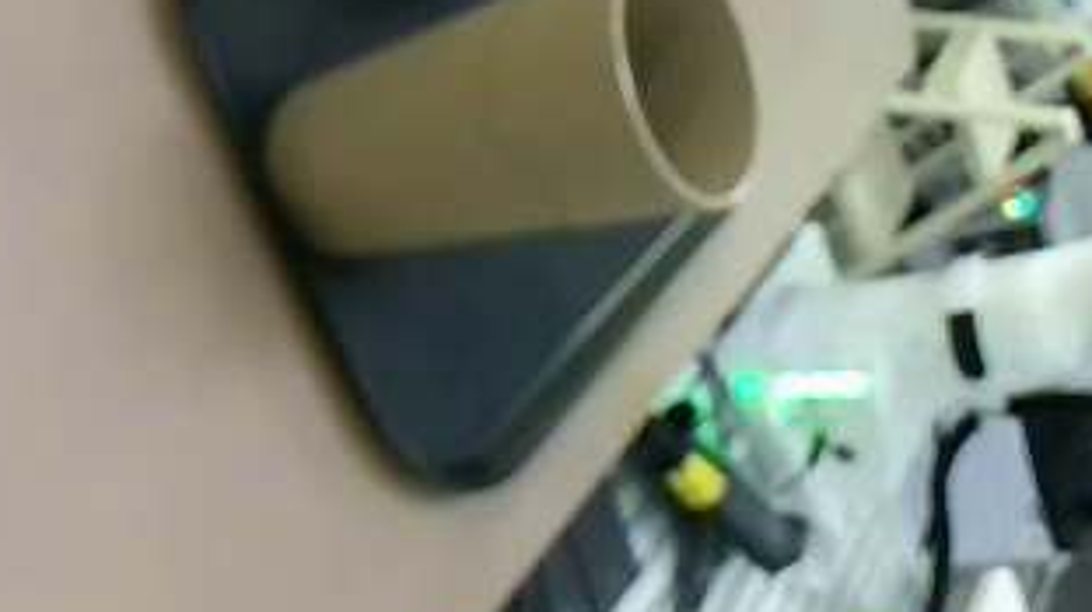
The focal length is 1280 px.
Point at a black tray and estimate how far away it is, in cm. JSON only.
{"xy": [467, 347], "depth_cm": 50.8}
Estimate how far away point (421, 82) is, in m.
0.389
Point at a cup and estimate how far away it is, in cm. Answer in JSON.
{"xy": [582, 103], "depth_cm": 35.5}
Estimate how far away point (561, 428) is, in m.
0.548
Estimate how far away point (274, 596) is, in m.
0.394
